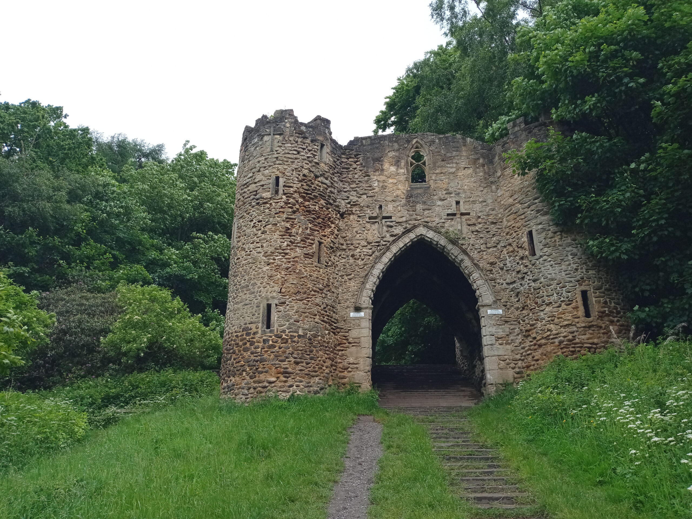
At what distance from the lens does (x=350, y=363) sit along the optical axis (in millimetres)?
13844

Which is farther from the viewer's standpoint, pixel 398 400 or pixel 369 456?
pixel 398 400

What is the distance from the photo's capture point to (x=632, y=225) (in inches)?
448

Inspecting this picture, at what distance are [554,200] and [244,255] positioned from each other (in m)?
8.10

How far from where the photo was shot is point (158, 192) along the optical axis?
86.5 feet

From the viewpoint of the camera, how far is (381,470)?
7.78 meters

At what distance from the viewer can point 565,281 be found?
12.7m

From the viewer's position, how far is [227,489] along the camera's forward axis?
20.8 feet

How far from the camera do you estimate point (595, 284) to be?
12.5 meters

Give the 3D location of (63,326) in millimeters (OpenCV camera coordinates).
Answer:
(-8946, 2130, 16266)

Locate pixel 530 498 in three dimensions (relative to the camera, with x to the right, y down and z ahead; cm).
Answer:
(234, 303, 649)

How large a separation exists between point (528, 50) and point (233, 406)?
44.2 feet

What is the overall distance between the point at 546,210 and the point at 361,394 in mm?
6830

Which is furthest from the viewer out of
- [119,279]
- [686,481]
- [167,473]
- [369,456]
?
[119,279]

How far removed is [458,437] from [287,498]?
4.54 m

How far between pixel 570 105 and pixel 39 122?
928 inches

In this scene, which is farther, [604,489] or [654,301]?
[654,301]

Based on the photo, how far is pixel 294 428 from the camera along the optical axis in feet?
30.9

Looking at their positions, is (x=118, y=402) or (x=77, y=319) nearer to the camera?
(x=118, y=402)

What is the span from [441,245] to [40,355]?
12684mm

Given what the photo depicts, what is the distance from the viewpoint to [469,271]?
14.5 m

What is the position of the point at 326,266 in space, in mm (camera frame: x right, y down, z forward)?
(-542, 206, 14195)

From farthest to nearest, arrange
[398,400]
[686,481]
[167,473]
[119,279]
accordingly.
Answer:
[119,279], [398,400], [167,473], [686,481]
